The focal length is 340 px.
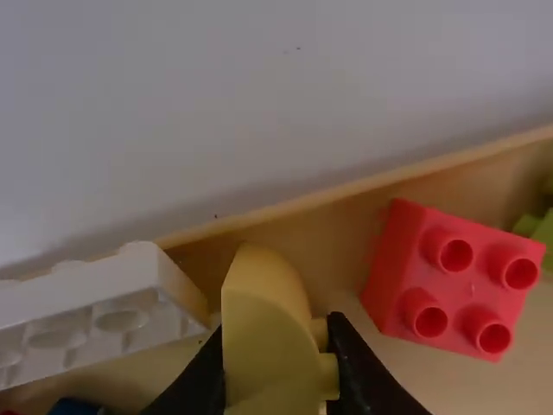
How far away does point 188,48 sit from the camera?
86mm

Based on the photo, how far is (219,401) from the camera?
72mm

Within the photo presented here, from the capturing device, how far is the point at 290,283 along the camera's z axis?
84 millimetres

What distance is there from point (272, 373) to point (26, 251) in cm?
7.6

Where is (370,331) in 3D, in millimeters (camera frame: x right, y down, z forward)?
(26, 37, 102)

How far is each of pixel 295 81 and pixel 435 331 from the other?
0.236ft

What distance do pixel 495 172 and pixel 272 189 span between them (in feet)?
0.212

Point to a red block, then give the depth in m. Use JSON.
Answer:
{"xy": [466, 285], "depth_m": 0.081}

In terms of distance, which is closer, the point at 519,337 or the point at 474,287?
the point at 474,287

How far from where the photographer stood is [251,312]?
7.0cm

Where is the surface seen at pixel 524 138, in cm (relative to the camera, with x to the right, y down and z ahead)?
(6.2, -1.9, 8.6)

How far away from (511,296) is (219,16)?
0.101m

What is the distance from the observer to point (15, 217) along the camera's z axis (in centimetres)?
9.1

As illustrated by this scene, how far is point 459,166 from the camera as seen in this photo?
0.096 metres

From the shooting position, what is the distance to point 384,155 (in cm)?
9.4

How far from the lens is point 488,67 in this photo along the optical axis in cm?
9.2

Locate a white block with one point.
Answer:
[95,311]

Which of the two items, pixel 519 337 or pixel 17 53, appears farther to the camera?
pixel 519 337

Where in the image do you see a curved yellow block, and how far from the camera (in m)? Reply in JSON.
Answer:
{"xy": [269, 298], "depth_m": 0.070}

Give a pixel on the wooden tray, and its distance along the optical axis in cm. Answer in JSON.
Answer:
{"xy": [320, 216], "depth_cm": 9.5}
